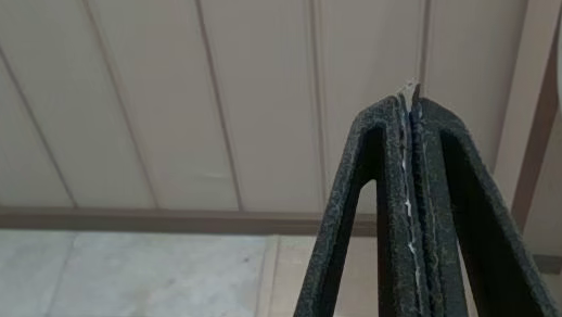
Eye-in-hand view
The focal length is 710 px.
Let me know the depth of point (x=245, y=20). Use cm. 72.7 centimeters
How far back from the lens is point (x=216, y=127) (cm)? 85.0 centimeters
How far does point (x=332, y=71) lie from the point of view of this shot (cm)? 76.6 centimeters
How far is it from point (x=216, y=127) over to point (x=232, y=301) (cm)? 23.5 centimeters
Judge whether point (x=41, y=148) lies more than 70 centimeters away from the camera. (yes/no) yes
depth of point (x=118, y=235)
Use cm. 100.5 centimeters
